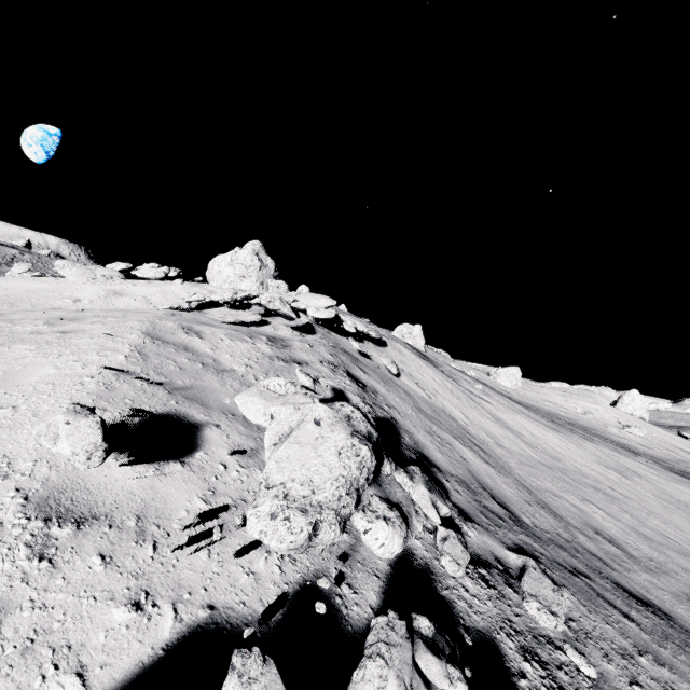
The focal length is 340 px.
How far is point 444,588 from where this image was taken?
349cm

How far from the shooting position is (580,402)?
3841cm

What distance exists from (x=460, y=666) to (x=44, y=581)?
9.57ft

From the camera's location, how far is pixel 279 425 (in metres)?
3.45

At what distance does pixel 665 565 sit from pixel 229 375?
11188mm

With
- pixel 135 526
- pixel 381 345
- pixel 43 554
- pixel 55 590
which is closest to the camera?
pixel 55 590

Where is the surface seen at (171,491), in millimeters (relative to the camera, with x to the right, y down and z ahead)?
(-1512, 1276, 3014)

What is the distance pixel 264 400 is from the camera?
380 centimetres

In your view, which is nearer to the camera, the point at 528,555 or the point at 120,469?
the point at 120,469

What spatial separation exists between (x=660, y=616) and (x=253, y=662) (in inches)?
288

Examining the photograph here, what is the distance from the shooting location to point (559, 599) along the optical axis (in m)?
4.04

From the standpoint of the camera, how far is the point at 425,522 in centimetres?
366

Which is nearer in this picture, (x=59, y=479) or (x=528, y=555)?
(x=59, y=479)

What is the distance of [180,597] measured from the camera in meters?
2.29

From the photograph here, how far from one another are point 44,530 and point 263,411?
186 centimetres

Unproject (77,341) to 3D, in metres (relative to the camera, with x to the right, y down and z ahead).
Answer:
(-4.20, -0.06, 5.41)

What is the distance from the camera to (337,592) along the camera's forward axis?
2.87 m

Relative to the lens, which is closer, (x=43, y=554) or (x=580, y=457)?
(x=43, y=554)

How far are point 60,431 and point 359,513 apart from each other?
2431 millimetres

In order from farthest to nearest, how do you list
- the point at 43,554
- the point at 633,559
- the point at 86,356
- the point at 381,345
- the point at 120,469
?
1. the point at 381,345
2. the point at 633,559
3. the point at 86,356
4. the point at 120,469
5. the point at 43,554

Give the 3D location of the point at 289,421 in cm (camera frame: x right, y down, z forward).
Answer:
(-56, 77, 348)

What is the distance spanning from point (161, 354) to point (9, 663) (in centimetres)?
434

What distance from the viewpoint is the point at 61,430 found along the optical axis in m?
2.63
